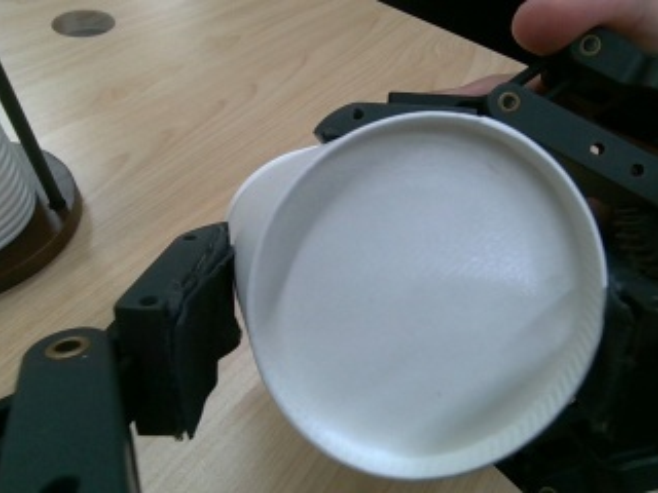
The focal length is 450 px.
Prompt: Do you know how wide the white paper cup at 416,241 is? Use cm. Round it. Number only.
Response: 6

